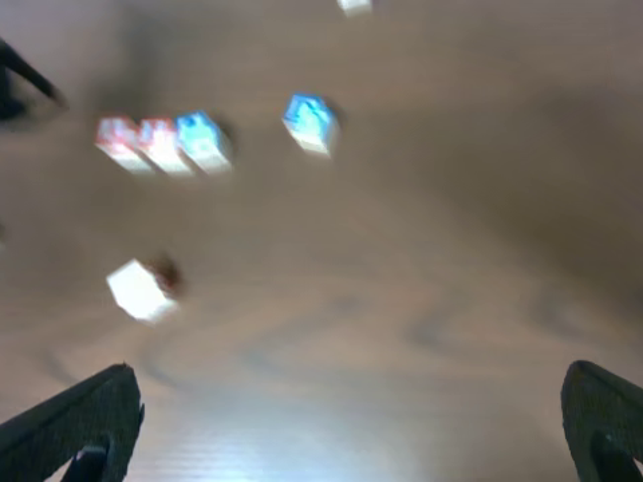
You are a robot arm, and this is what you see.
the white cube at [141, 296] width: 4.0 centimetres
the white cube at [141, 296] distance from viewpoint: 36.5 centimetres
